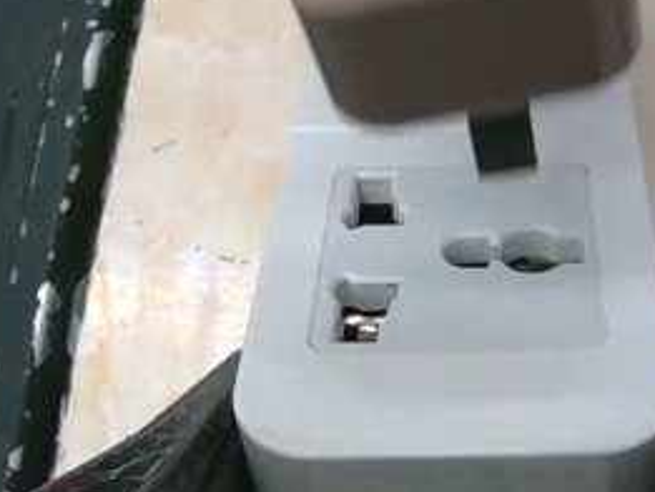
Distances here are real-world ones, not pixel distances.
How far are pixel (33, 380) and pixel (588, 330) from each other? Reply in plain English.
About 16.9 cm.
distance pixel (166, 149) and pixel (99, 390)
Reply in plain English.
It's about 5.8 cm.
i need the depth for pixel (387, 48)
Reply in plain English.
About 8.3 cm.
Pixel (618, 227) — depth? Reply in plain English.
It's about 13.0 cm away.
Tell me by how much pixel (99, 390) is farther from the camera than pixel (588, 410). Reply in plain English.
Pixel (99, 390) is 14.5 cm farther back.
